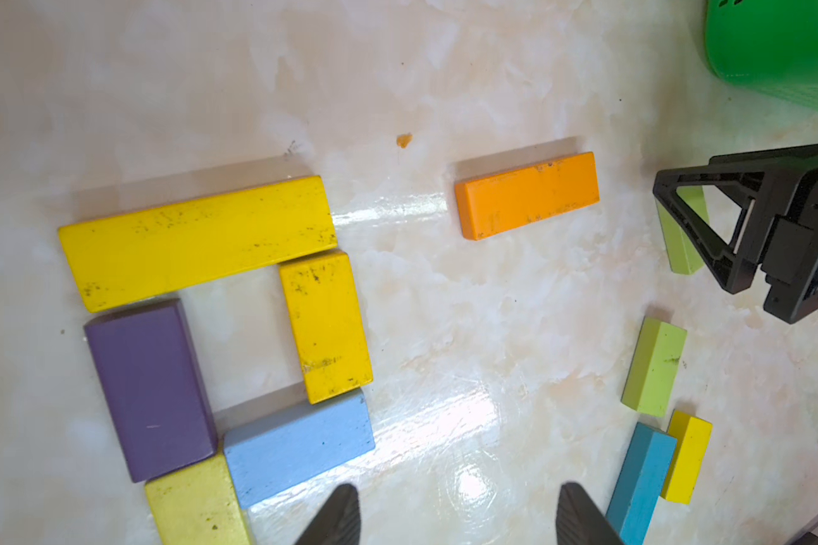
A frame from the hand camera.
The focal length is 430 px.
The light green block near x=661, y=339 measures 3.2 cm across.
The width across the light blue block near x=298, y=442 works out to 3.1 cm.
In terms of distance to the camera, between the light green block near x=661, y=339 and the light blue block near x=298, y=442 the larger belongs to the light green block.
